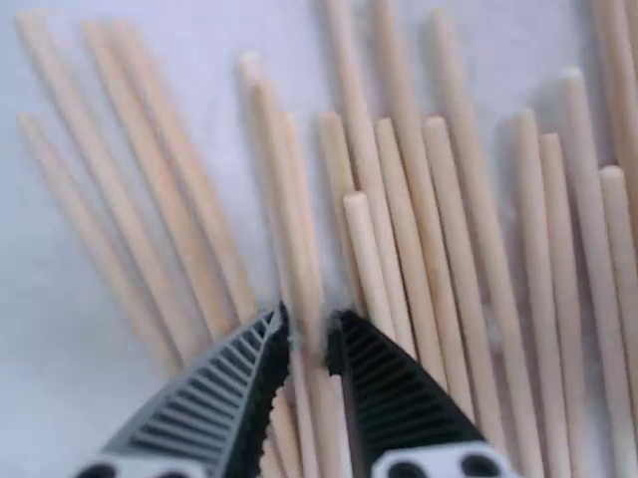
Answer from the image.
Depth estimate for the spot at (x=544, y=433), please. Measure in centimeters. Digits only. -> 12.8
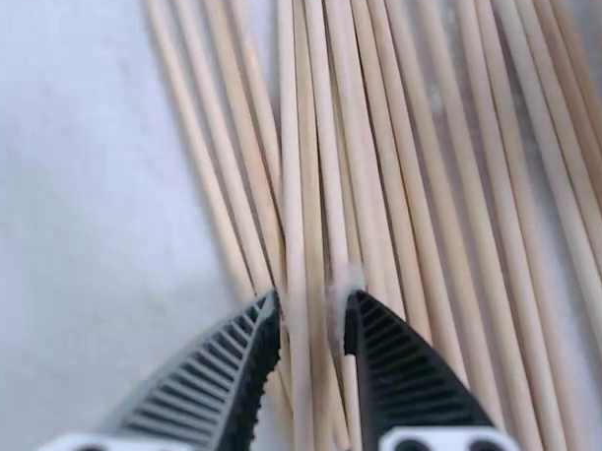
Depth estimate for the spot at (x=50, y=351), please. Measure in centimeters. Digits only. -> 14.5
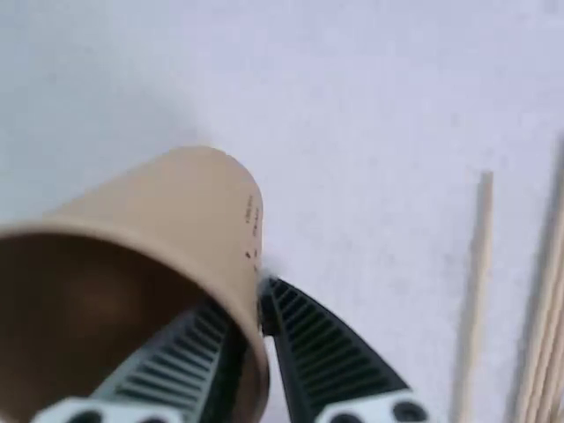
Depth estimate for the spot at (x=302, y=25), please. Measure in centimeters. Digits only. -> 18.9
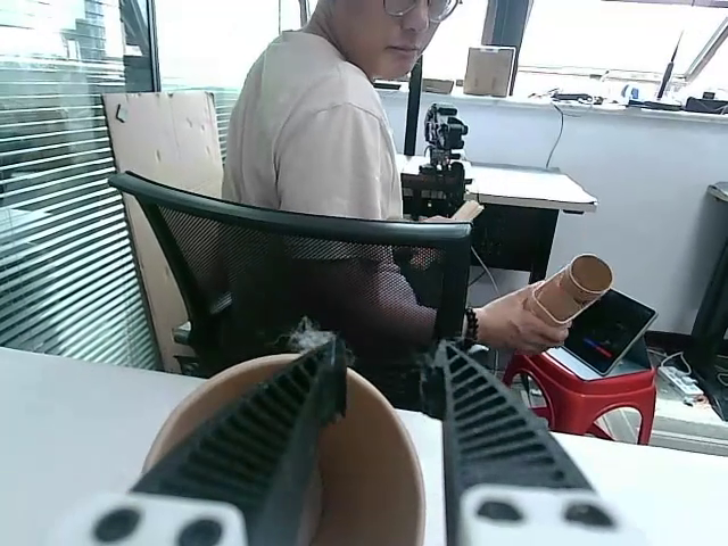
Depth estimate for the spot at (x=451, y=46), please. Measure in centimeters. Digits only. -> 238.3
